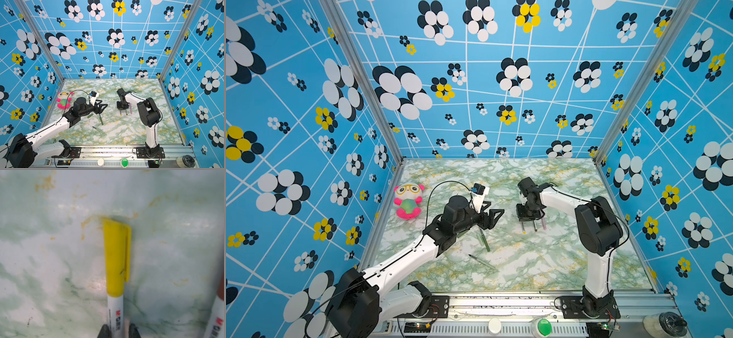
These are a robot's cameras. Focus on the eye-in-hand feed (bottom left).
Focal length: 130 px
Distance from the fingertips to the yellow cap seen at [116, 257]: 5.8 cm.
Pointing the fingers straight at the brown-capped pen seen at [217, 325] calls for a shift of 5.5 cm right and 2.4 cm up.
